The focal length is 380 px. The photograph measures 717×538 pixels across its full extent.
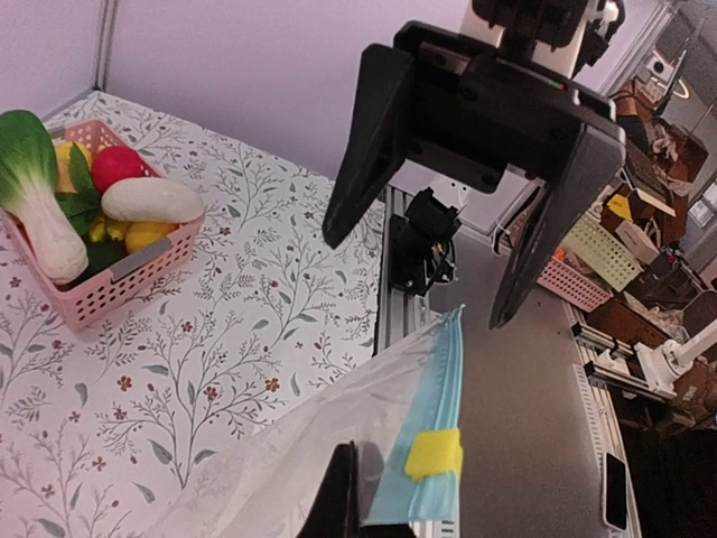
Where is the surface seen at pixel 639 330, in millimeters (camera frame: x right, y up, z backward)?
(1075, -249, -1157)

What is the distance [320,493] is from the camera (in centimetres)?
6.9

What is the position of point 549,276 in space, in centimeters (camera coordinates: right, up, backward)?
(45.8, -2.9, -82.0)

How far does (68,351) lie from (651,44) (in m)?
1.080

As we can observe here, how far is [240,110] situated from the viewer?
74.5 cm

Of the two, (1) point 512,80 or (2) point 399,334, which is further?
(2) point 399,334

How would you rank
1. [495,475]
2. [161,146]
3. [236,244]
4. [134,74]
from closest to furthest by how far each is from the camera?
1. [495,475]
2. [236,244]
3. [161,146]
4. [134,74]

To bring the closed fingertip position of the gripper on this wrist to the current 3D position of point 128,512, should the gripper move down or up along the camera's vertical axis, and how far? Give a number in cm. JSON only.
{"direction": "down", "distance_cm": 17.8}

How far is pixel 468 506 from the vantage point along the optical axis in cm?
40.3

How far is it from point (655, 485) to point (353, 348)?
779 mm

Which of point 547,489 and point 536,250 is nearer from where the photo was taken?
point 536,250

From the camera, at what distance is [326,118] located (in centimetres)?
74.5

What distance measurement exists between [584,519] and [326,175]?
32.96 inches

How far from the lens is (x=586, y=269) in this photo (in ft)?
2.683

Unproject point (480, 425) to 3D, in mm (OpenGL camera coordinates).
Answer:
(181, -233, -501)

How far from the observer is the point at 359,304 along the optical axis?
569mm

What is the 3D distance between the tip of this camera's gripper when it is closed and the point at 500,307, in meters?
0.071

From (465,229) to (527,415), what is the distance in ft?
1.518

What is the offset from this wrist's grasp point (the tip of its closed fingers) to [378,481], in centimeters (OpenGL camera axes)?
(0.4, 0.7, 2.3)

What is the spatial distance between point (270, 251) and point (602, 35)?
495 millimetres

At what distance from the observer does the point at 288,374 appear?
0.440 m

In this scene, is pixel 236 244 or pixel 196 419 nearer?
pixel 196 419

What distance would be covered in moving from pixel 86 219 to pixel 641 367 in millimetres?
1198

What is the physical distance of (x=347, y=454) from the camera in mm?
84

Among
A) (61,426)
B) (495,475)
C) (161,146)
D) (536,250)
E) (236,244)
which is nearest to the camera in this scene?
(536,250)

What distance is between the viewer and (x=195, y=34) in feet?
2.090

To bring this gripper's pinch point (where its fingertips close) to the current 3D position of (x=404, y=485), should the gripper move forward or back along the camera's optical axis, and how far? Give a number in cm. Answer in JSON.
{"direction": "back", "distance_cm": 3.1}
